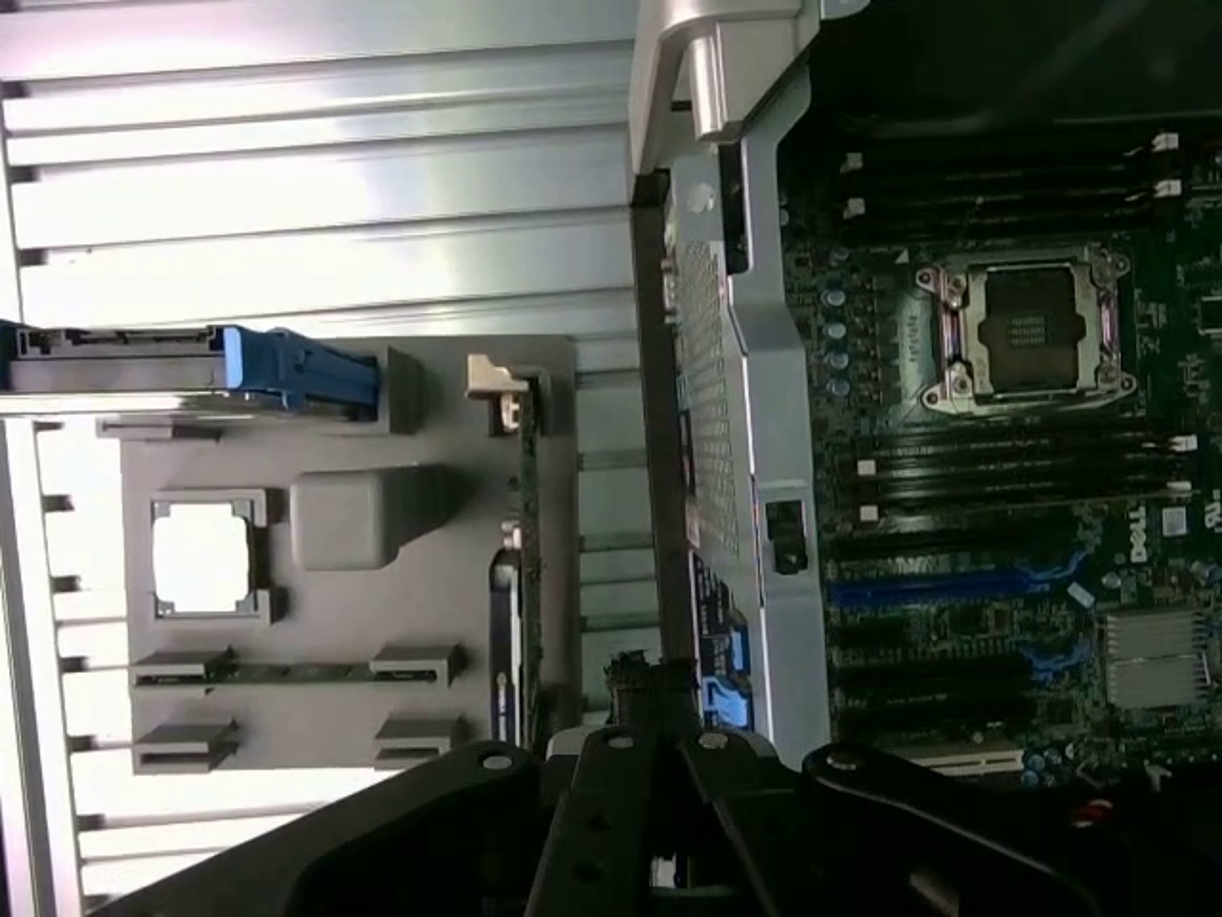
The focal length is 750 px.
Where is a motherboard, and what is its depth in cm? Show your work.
Position in the image: (1003, 297)
Endpoints: (1001, 138), (1001, 774)
Span in pixels = 774 - 138 = 636 px
True span ≈ 29.3 cm
Distance = focal length · true span / span in pixels = 750 · 29.3 / 636 = 34.6 cm
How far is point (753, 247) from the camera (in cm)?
21.3
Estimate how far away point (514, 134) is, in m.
0.361
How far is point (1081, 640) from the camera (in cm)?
34.8
